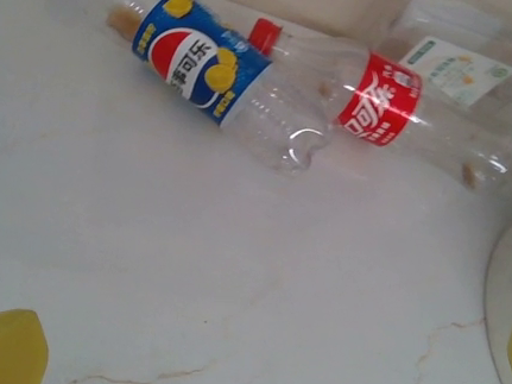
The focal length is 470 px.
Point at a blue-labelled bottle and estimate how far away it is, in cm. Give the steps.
Position in the image: (201, 57)
Opposite edges: (155, 70), (207, 9)
Size in pixels = sqrt((207 - 155)^2 + (70 - 9)^2) = 80 px
Actual size ≈ 5.1 cm
Distance from the camera = focal length * actual size / size in pixels = 470 * 5.1 / 80 = 30.0 cm
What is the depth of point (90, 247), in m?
0.27
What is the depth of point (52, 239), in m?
0.27
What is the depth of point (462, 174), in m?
0.39
